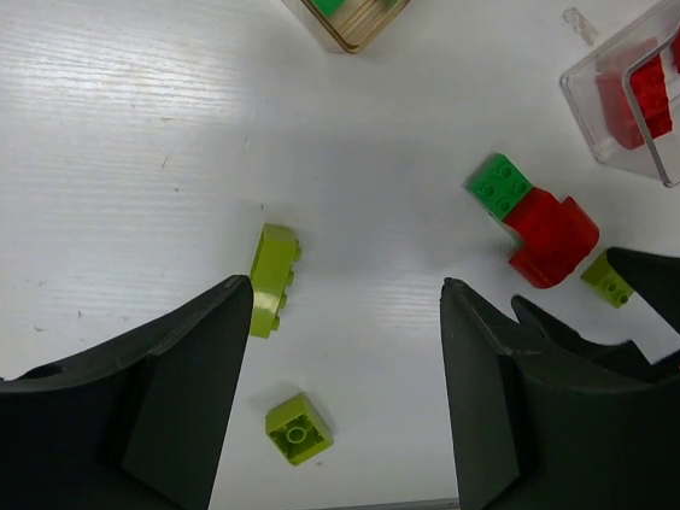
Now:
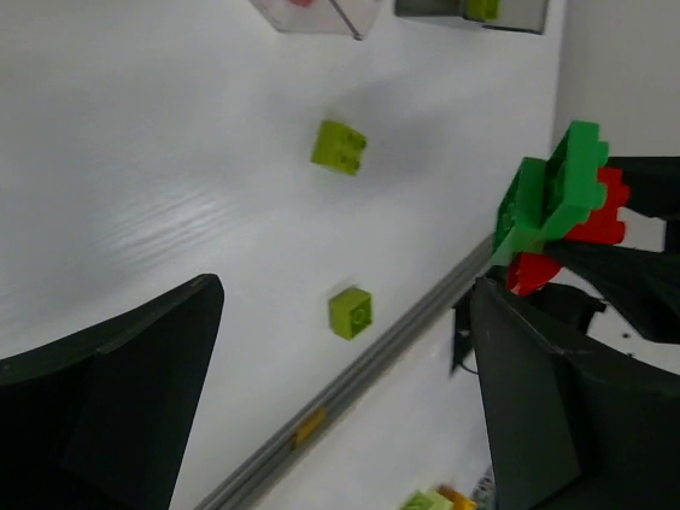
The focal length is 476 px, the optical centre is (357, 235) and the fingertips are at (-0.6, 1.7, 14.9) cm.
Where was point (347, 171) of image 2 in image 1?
[612, 301]
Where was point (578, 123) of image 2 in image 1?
out of view
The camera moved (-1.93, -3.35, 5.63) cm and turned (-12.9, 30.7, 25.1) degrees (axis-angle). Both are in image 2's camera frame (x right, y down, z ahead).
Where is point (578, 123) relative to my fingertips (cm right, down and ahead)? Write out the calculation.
In image 1: out of view, so can't triangulate
Estimated depth ≈ 16.2 cm
Right of the camera = (x - centre x) × depth / focal length = (578 - 357) × 16.2 / 476 = 7.5 cm
Down from the camera = (y - centre y) × depth / focal length = (123 - 235) × 16.2 / 476 = -3.8 cm
Offset = (right, down, depth) - fingertips = (7.5, -3.8, 16.2) - (-0.6, 1.7, 14.9) = (8.1, -5.5, 1.3) cm
Between the fingers? no
